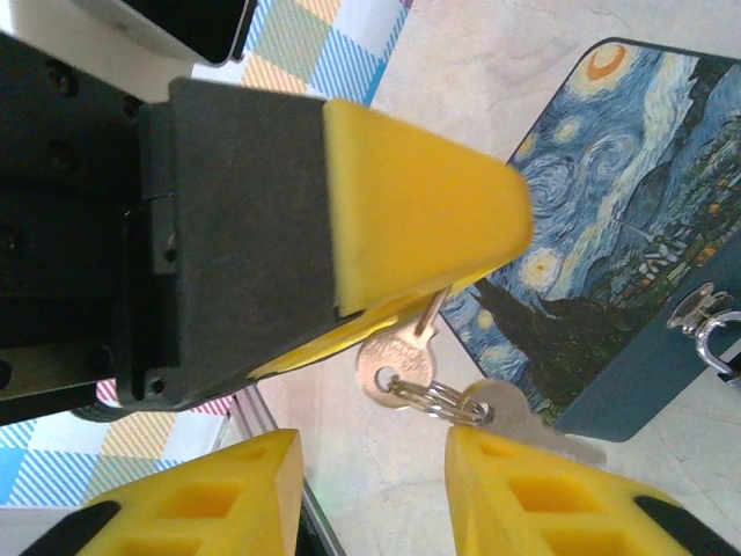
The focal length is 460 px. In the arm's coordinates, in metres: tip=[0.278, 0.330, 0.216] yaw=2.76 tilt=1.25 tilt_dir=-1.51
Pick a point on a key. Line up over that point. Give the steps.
Key: pixel (394, 368)
Where the gripper would land: (660, 498)
Offset right in the image ~ 0.008 m (measured parallel to the ground, though from here the point appears left of the landing spot)
Offset up in the image ~ 0.015 m
Image right, in the arm's axes = (cos(yaw), sin(yaw)) = (cos(2.76), sin(2.76)) = (-0.928, 0.372)
Image up, in the arm's axes = (-sin(yaw), cos(yaw)) = (-0.372, -0.928)
Move = offset right * image right + offset up * image up = 0.008 * (-0.928, 0.372) + 0.015 * (-0.372, -0.928) = (-0.013, -0.011) m
New position = tip + move = (0.278, 0.330) + (-0.013, -0.011) = (0.265, 0.319) m
Length of the move = sqrt((-0.013)**2 + (-0.011)**2) = 0.017 m
Lined up before moving (within 0.02 m)? 0.017 < 0.02, so yes
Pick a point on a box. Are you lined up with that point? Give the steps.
Box: pixel (603, 209)
Where the gripper would land: (660, 498)
Offset right in the image ~ 0.018 m (measured parallel to the ground, though from here the point appears left of the landing spot)
Offset up in the image ~ 0.118 m
Image right, in the arm's axes = (cos(yaw), sin(yaw)) = (cos(2.76), sin(2.76)) = (-0.928, 0.372)
Image up, in the arm's axes = (-sin(yaw), cos(yaw)) = (-0.372, -0.928)
Move = offset right * image right + offset up * image up = 0.018 * (-0.928, 0.372) + 0.118 * (-0.372, -0.928) = (-0.061, -0.103) m
New position = tip + move = (0.278, 0.330) + (-0.061, -0.103) = (0.217, 0.227) m
Length of the move = sqrt((-0.061)**2 + (-0.103)**2) = 0.120 m
Lined up (within 0.02 m)? 0.120 >= 0.02, so no
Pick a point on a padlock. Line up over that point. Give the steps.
Padlock: pixel (712, 324)
Where the gripper would land: (660, 498)
Offset right in the image ~ 0.032 m
Offset up in the image ~ 0.063 m
Image right, in the arm's axes = (cos(yaw), sin(yaw)) = (cos(2.76), sin(2.76)) = (-0.928, 0.372)
Image up, in the arm's axes = (-sin(yaw), cos(yaw)) = (-0.372, -0.928)
Move = offset right * image right + offset up * image up = 0.032 * (-0.928, 0.372) + 0.063 * (-0.372, -0.928) = (-0.053, -0.047) m
New position = tip + move = (0.278, 0.330) + (-0.053, -0.047) = (0.225, 0.283) m
Length of the move = sqrt((-0.053)**2 + (-0.047)**2) = 0.071 m
Lined up before moving (within 0.02 m)? 0.071 >= 0.02, so no
